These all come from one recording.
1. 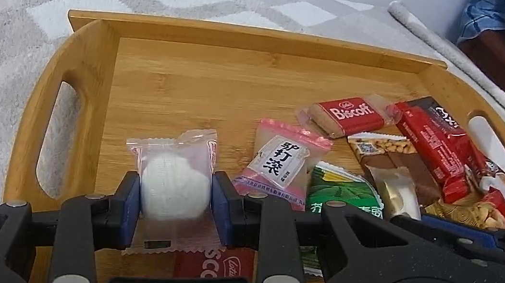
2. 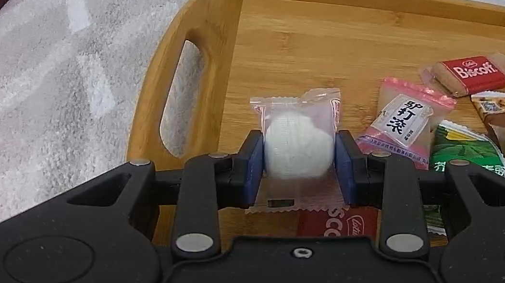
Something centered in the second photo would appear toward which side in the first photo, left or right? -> Left
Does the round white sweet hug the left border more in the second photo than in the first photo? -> No
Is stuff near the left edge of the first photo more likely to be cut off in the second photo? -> No
